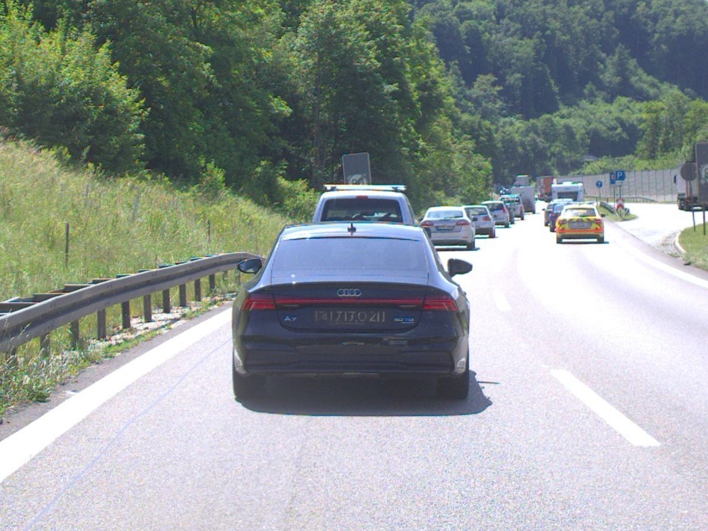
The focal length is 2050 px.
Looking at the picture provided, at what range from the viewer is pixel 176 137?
75082mm

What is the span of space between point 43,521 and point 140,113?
59.1 m

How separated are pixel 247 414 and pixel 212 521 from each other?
5.18m

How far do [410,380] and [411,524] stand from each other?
5300mm

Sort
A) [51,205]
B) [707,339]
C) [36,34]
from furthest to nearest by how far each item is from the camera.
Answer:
[36,34], [51,205], [707,339]

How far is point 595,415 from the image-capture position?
1536 centimetres

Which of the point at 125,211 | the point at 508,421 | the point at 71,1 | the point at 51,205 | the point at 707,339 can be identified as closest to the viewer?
the point at 508,421

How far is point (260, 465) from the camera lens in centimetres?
1226

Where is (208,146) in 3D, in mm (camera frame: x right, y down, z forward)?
(-5656, -4577, 79529)

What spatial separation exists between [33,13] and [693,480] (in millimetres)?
58463

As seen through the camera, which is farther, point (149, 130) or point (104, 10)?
point (104, 10)

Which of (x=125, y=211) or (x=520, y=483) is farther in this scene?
(x=125, y=211)

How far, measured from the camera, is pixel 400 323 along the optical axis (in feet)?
49.7

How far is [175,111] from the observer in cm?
7669

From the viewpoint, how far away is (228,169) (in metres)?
78.6

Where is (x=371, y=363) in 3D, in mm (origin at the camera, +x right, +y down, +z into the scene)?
(125, 724, 15177)

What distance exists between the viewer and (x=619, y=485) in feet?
37.5

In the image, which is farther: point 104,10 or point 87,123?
point 104,10

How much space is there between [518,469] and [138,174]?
5180 cm

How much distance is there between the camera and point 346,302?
15208 millimetres

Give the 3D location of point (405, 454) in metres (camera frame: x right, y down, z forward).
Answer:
(0.32, 1.17, 12.78)

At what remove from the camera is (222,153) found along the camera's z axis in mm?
79757

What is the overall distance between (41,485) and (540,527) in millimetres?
3015
